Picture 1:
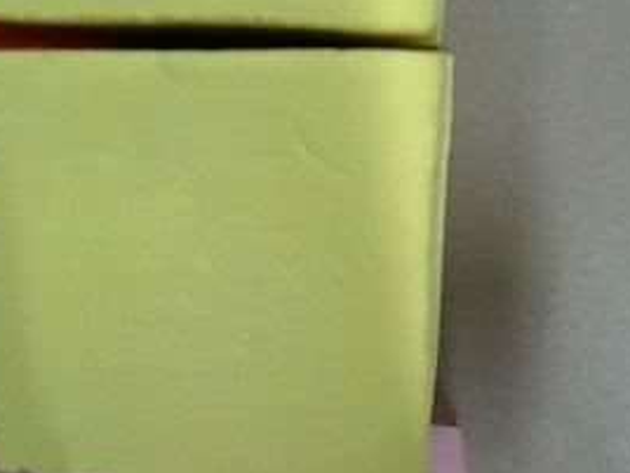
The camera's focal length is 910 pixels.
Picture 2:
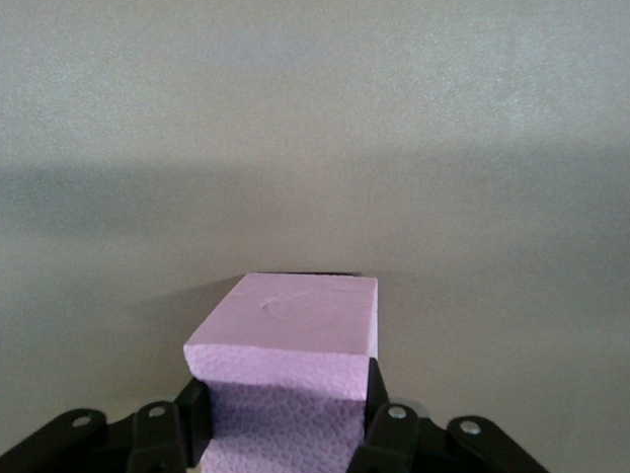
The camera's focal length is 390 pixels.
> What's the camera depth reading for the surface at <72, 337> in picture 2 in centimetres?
18.6 cm or so.
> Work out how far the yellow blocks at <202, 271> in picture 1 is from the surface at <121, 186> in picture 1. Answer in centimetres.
Straight line: 1.5 cm.
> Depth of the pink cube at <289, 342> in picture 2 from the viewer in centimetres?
Somewhere near 12.2 cm.
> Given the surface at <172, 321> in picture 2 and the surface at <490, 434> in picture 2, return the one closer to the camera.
The surface at <490, 434> in picture 2, it seems.
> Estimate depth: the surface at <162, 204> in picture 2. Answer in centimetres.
That's 17.2 cm.
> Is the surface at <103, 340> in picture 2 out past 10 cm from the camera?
yes
